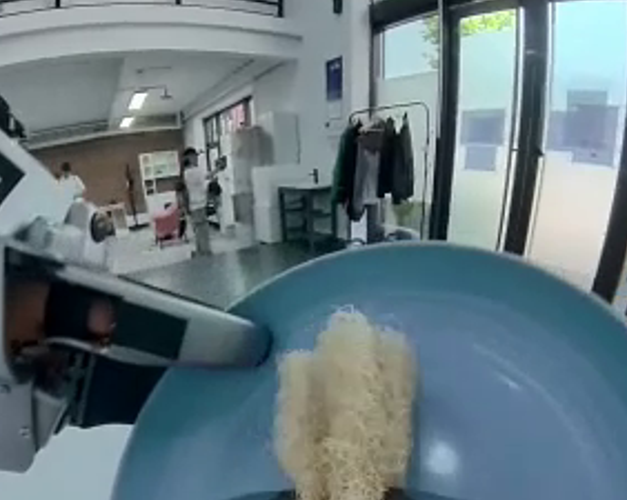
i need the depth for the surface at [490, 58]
2.53 m
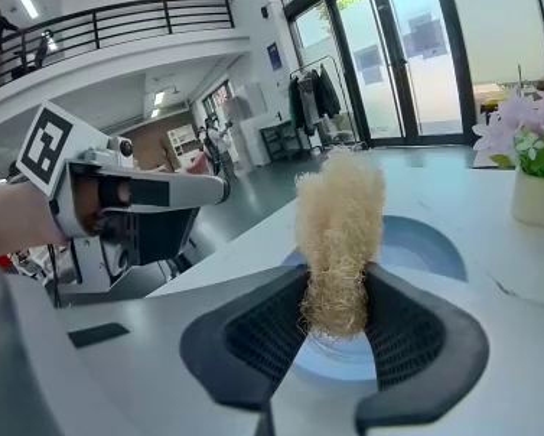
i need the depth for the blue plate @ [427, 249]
0.27 m
